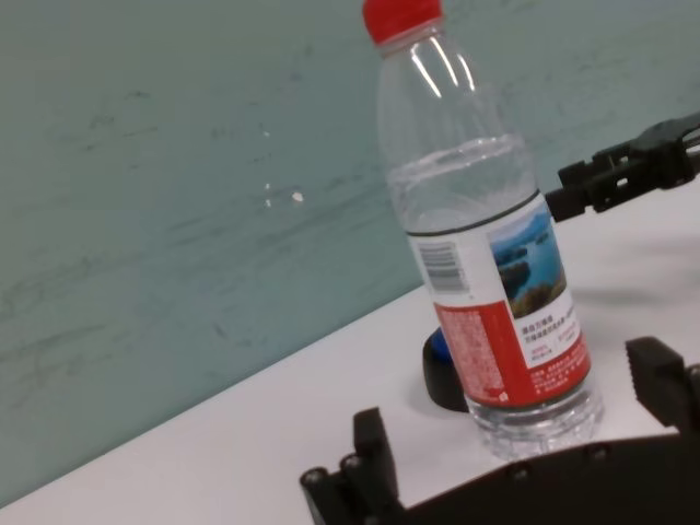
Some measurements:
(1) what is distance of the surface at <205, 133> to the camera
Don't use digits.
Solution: twenty-one inches
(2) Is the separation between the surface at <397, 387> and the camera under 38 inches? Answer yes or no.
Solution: yes
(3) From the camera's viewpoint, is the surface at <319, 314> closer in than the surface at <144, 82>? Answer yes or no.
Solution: no
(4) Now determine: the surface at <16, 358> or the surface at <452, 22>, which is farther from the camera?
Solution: the surface at <452, 22>
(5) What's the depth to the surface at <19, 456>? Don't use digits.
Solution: nineteen inches
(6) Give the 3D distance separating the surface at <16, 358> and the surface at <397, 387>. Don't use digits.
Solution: eleven inches
